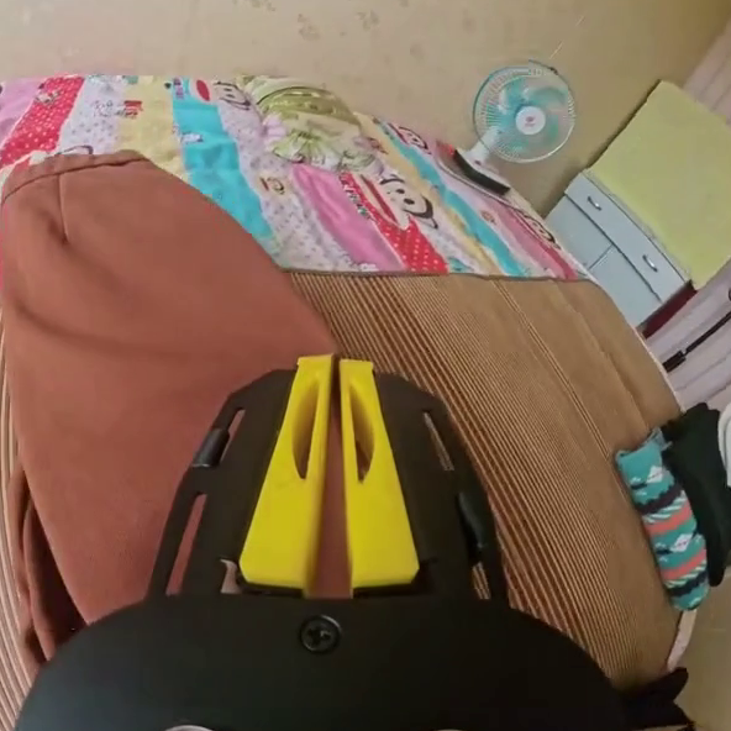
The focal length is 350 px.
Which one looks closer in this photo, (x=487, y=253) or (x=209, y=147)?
(x=209, y=147)

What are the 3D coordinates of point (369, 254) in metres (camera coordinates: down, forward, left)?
(-0.176, 0.540, -0.009)

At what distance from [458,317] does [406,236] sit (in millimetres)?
202

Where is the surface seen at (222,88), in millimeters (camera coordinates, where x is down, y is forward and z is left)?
(-745, 701, 365)

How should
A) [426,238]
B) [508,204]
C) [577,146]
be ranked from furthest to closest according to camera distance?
[577,146]
[508,204]
[426,238]

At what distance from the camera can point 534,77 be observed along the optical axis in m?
0.82

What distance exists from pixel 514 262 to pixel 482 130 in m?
0.61

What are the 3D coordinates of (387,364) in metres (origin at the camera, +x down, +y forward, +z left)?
(-0.001, 0.411, -0.026)

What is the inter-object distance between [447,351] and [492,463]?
163mm

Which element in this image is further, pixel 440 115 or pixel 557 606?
pixel 440 115

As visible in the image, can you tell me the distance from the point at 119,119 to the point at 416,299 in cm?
66.2

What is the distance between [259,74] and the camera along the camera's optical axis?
30.85 inches

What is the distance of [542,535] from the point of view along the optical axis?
1.205 feet

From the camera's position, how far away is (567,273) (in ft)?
3.12

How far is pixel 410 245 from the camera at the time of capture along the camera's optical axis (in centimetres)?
61.6

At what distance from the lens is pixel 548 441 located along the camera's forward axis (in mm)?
467

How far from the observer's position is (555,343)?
25.49 inches

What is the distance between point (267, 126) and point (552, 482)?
88.5 cm

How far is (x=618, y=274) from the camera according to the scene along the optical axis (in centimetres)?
170.5

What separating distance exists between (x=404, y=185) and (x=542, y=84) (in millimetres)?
690

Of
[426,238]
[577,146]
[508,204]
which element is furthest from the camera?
[577,146]

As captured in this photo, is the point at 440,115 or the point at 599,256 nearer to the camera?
the point at 440,115

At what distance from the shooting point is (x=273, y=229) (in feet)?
1.55
